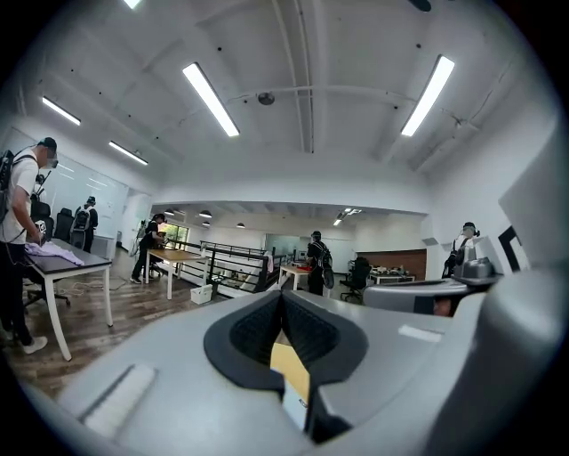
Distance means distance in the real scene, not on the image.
The vector from pixel (179, 183) to pixel (250, 172) has a length of 8.4 feet.
The camera is separated from pixel (349, 188) by 8.5 feet.
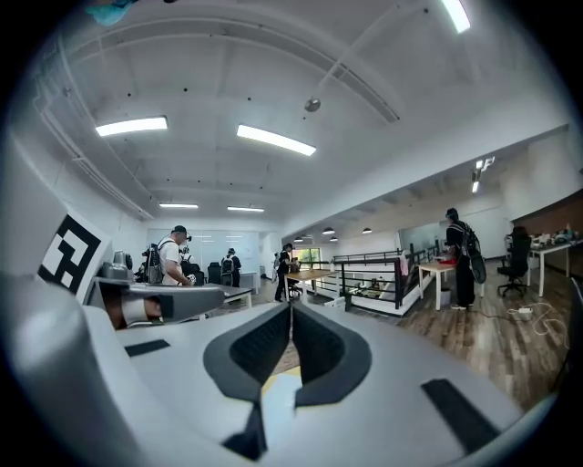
The vector from pixel (349, 141) to pixel (212, 244) has a length of 17.4 feet.
The camera is separated from pixel (349, 141) by 8.9 feet.
